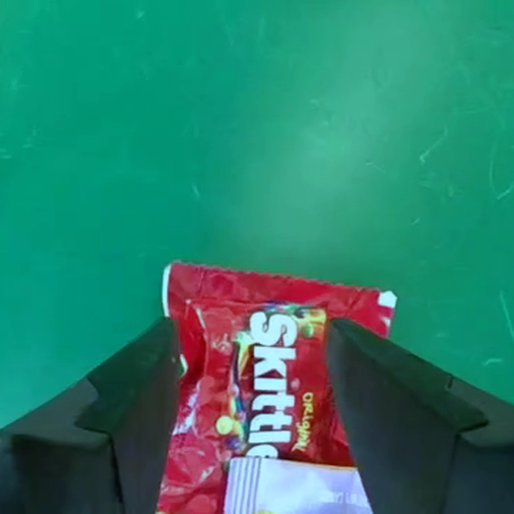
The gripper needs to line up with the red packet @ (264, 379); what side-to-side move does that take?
0.4 cm right
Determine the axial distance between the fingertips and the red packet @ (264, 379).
2.0 cm
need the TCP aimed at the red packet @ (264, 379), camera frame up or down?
Down
